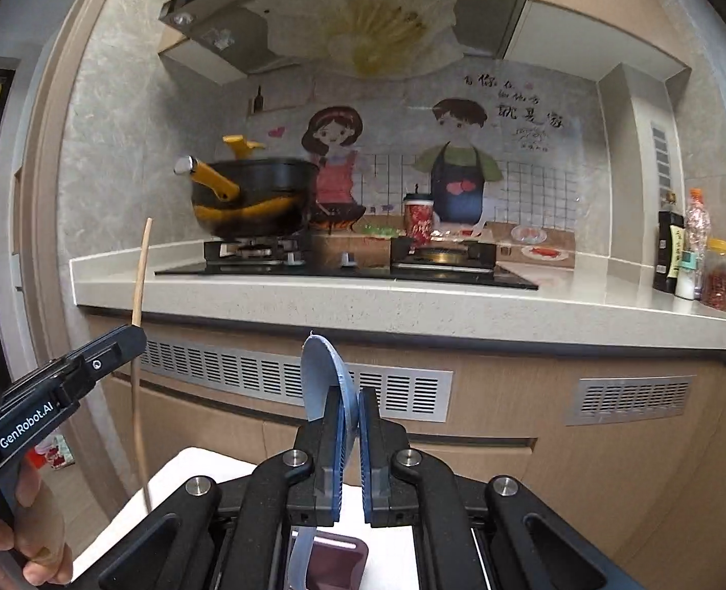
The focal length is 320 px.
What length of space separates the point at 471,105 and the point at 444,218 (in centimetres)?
38.3

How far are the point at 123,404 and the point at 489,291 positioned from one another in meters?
0.80

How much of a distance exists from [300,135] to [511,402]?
3.128 ft

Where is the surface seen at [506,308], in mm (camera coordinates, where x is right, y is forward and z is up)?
(166, 338, -13)

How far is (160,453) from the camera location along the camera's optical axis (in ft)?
1.84

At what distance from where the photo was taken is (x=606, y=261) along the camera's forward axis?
0.79 meters

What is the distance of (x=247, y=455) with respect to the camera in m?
0.49

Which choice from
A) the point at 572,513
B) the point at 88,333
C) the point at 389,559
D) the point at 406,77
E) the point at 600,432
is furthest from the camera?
the point at 406,77

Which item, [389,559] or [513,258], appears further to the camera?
[513,258]

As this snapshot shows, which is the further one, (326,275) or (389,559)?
(326,275)

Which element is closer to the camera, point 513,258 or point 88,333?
point 88,333

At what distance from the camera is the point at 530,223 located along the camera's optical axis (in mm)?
840

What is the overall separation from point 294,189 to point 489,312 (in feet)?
1.54

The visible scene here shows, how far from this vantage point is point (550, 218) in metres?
0.82

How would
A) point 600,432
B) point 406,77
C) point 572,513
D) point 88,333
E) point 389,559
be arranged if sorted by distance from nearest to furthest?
point 389,559, point 600,432, point 572,513, point 88,333, point 406,77

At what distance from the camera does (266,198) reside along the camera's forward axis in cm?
59.2

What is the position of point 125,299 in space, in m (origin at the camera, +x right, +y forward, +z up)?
(-0.435, 0.457, -0.002)

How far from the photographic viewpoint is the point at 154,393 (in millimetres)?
525

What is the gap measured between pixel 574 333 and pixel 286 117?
1021 mm

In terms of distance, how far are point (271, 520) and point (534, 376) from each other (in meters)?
0.41

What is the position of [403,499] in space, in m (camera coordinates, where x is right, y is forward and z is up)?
(0.010, 0.065, -0.049)

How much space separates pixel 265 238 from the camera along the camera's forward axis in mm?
696

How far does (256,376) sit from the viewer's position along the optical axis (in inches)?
17.79
